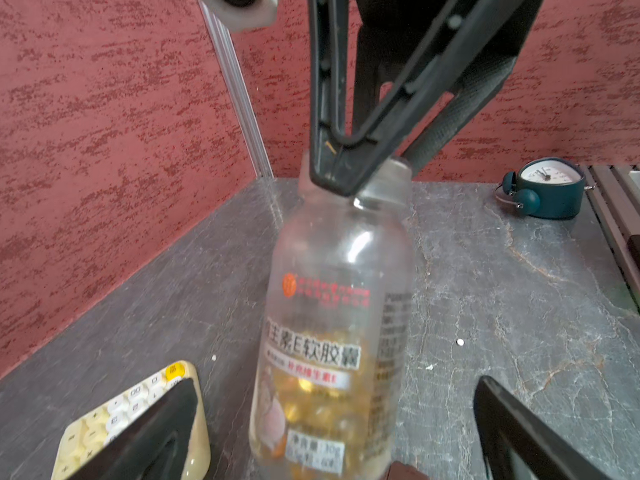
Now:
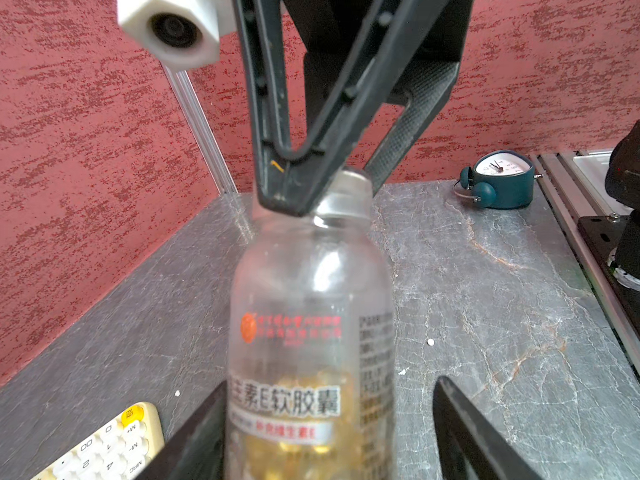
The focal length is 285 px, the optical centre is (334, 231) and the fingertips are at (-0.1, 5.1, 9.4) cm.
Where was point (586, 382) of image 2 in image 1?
[623, 403]
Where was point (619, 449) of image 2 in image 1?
out of view
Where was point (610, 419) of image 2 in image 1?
out of view
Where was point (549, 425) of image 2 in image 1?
[579, 439]
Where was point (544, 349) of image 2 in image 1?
[579, 364]
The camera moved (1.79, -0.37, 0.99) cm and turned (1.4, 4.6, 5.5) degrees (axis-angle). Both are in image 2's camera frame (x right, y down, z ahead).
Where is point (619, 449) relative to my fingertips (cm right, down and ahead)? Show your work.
In image 1: out of view, so can't triangulate
Depth ≈ 20.2 cm
Right of the camera ≈ 20.3 cm
Down from the camera ≈ 14.5 cm
Offset = (right, down, depth) - fingertips = (20.3, 14.5, 20.2) - (-0.1, 5.1, 9.4) = (20.4, 9.4, 10.8) cm
Would closing now pinch that exact spot? no
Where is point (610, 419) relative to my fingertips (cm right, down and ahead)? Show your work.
In image 1: out of view, so can't triangulate
Depth ≈ 21.6 cm
Right of the camera ≈ 21.0 cm
Down from the camera ≈ 13.4 cm
Offset = (right, down, depth) - fingertips = (21.0, 13.4, 21.6) - (-0.1, 5.1, 9.4) = (21.1, 8.3, 12.2) cm
Would closing now pinch that exact spot? no
